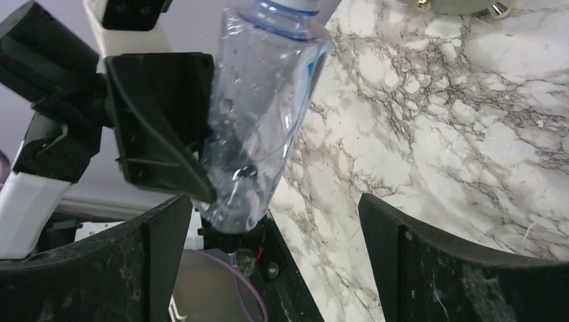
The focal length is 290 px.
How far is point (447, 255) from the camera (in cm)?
7.0
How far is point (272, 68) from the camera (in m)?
0.143
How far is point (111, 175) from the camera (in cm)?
70.3
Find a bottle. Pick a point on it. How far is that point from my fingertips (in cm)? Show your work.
Where the fingertips would meet: pixel (273, 198), depth ≈ 14.9 cm
Bottle: pixel (275, 43), depth ≈ 13.4 cm
Ahead = object depth − fingertip depth = 13.4 − 14.9 = -1.5 cm
Right of the fingertips ≈ 0.2 cm
Down from the fingertips ≈ -7.3 cm
Straight-line distance = √(ahead² + right² + down²) = √((-1.5)² + 0.2² + (-7.3)²) = 7.5 cm
